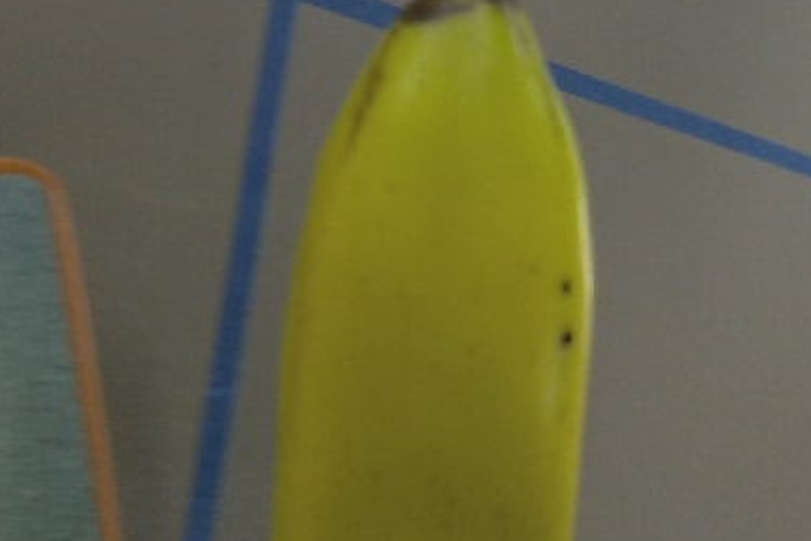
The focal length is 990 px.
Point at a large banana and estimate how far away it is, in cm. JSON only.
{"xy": [437, 348], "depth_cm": 10.1}
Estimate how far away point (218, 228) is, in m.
0.316
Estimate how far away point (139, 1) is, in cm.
30.6
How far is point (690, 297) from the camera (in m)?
0.418
